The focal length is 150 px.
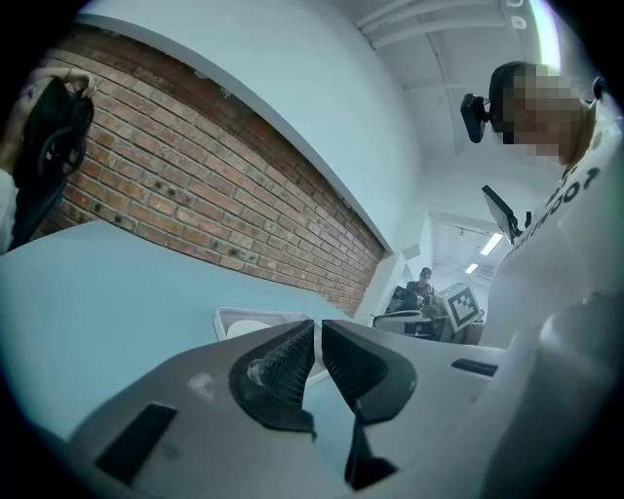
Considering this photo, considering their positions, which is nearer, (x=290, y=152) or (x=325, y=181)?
(x=290, y=152)

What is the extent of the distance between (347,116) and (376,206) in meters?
0.664

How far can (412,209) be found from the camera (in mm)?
1624

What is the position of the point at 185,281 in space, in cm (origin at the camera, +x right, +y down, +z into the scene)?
(-37.9, 9.6, 34.6)

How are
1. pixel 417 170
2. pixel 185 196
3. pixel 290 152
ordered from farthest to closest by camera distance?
pixel 417 170
pixel 290 152
pixel 185 196

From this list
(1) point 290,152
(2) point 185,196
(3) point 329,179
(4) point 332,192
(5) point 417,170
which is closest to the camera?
(2) point 185,196

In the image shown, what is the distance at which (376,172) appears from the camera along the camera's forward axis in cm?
97.4

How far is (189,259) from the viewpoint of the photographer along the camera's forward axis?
0.483m

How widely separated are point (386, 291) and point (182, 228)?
1886mm

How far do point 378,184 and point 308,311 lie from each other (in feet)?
3.321

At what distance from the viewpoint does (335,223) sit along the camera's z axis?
1.030m

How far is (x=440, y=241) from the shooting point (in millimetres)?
3106

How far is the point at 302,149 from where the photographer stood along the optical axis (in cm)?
63.7

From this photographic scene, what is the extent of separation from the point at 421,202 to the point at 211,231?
215.2 cm

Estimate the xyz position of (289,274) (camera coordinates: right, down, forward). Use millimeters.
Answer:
(-155, 157, 875)

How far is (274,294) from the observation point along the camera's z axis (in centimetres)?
62.9

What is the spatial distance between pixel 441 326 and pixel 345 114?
100.3 cm

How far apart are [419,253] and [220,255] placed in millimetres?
2061

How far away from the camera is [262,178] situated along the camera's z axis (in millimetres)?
631

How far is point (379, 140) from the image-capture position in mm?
898

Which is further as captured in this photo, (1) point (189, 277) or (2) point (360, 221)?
(2) point (360, 221)

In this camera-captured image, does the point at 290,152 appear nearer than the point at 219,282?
No

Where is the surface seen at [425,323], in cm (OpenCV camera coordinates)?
(19.3, 13.0, 20.5)
